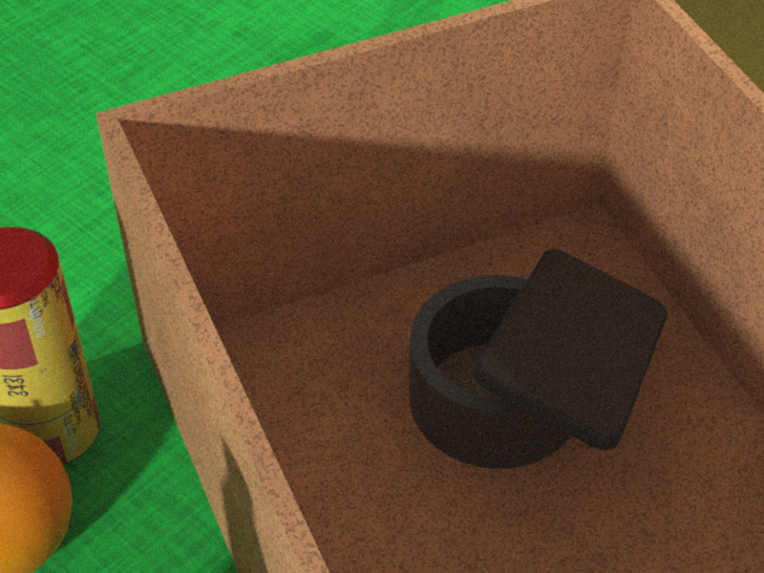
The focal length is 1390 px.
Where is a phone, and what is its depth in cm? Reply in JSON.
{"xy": [574, 349], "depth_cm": 68.4}
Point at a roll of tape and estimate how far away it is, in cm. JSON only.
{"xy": [458, 410], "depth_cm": 69.7}
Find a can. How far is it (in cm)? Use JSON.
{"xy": [42, 349], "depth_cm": 66.2}
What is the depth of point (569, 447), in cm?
73.4
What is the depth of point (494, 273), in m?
0.82
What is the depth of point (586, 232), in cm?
84.1
